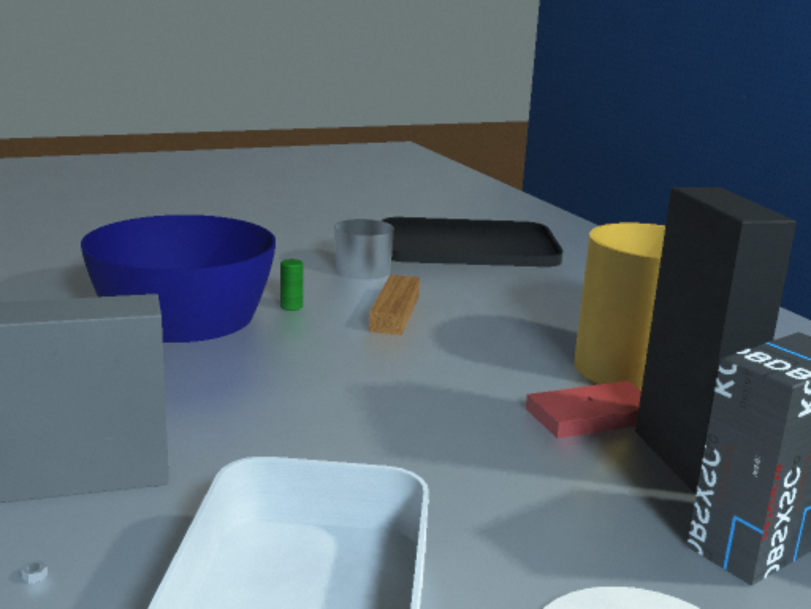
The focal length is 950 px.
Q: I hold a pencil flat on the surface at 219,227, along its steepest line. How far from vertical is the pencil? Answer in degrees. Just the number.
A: 9
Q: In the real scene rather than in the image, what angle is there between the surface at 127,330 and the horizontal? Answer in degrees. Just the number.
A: 90
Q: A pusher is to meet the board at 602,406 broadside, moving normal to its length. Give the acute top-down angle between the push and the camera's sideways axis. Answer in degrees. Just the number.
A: 68
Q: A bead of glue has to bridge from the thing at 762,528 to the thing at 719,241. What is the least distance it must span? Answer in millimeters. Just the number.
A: 21
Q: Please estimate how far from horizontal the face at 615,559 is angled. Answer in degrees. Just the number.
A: 0
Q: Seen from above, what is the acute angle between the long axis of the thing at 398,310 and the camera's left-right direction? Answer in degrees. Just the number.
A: 81
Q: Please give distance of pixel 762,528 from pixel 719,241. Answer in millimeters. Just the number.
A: 150
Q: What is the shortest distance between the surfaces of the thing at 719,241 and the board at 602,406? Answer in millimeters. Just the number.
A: 8
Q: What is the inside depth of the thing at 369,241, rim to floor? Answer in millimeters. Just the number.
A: 39
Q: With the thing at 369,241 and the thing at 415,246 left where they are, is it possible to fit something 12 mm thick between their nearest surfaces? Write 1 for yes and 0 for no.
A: 1
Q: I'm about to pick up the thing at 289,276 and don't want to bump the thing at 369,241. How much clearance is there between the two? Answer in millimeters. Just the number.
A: 80
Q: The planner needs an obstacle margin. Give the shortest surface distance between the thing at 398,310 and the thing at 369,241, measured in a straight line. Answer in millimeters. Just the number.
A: 37
